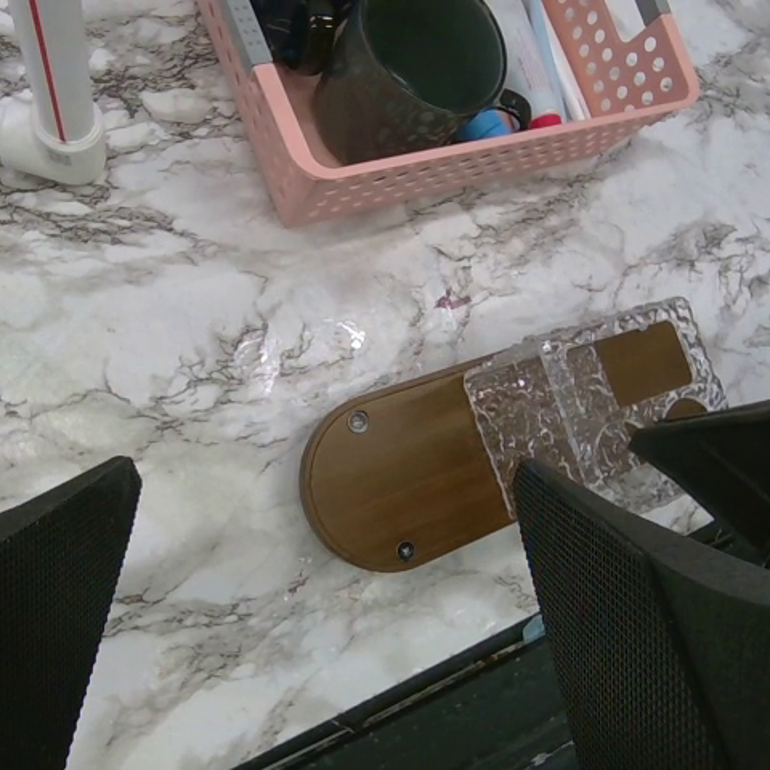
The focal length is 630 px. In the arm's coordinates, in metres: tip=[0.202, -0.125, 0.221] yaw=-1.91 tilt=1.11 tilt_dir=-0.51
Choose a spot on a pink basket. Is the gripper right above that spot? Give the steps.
Pink basket: at (634, 81)
Where the gripper would land: (214, 502)
Error right in the image ≈ 0.271 m
Error up in the image ≈ 0.295 m
Image right, in the arm's axes = (cos(yaw), sin(yaw)) = (cos(-1.91), sin(-1.91)) = (-0.333, -0.943)
Image up, in the arm's axes = (-sin(yaw), cos(yaw)) = (0.943, -0.333)
Move = error right × image right + error up × image up = 0.271 × (-0.333, -0.943) + 0.295 × (0.943, -0.333) = (0.188, -0.354) m
Goal = tip + move = (0.202, -0.125) + (0.188, -0.354) = (0.390, -0.479) m
Distance to move = √(0.188² + (-0.354)²) = 0.401 m
Lined up (within 0.02 m)? 0.401 ≥ 0.02, so no
